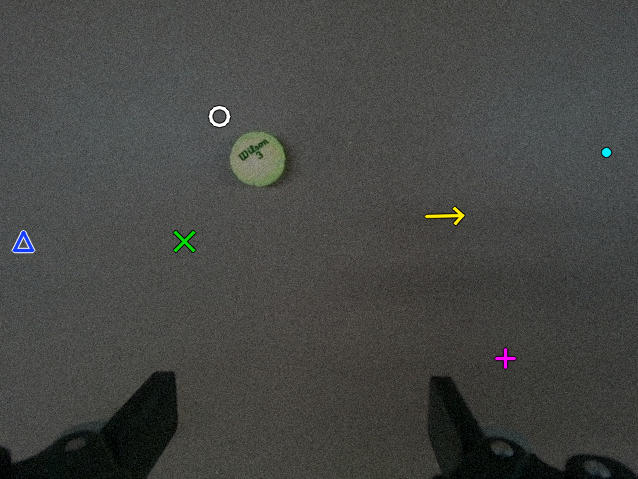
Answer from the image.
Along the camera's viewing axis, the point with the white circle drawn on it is 22.6 inches out.
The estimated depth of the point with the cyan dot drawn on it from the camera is 23.0 inches.
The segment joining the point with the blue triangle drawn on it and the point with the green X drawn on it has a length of 8.7 inches.
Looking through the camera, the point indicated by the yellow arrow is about 23.5 inches away.
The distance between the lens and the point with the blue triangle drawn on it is 23.6 inches.
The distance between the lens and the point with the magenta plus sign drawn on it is 25.0 inches.
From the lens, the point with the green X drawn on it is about 23.7 inches away.
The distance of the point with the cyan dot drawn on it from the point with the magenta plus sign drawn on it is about 12.9 inches.
